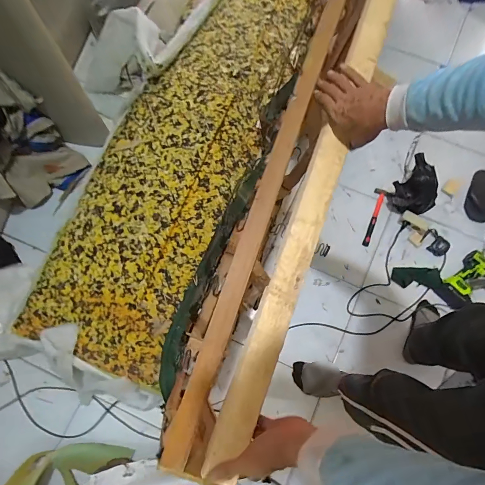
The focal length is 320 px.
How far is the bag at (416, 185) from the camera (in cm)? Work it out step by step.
Edges: (417, 152), (417, 215)
Physical size: about 25.4 cm
Apparent size = 215 - 152 = 63 px
Distance from the camera = focal length * physical size / apparent size = 320 * 25.4 / 63 = 129.0 cm
